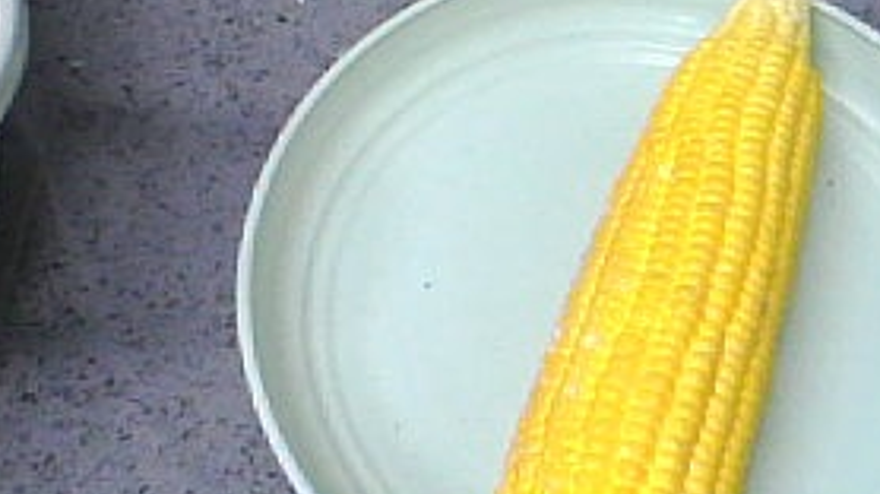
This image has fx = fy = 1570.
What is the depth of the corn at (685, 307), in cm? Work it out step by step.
Real size ≈ 4.7 cm
Opposite edges: (576, 278), (778, 333)
Apparent size = √((778 − 576)² + (333 − 278)²) = 209 px
Distance = focal length × real size ÷ apparent size = 1570 × 4.7 ÷ 209 = 35.3 cm
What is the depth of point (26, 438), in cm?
38.5
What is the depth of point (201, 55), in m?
0.46
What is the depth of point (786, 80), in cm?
39.3
